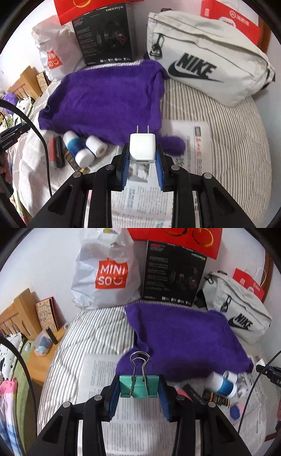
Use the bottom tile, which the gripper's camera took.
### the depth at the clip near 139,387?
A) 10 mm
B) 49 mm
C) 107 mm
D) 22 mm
C)

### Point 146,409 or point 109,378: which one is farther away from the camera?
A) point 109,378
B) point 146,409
A)

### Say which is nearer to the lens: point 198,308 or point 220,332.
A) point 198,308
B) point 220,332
B)

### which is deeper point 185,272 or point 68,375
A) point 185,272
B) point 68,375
A)

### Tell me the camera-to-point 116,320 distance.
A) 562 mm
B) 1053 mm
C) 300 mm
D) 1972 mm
C)

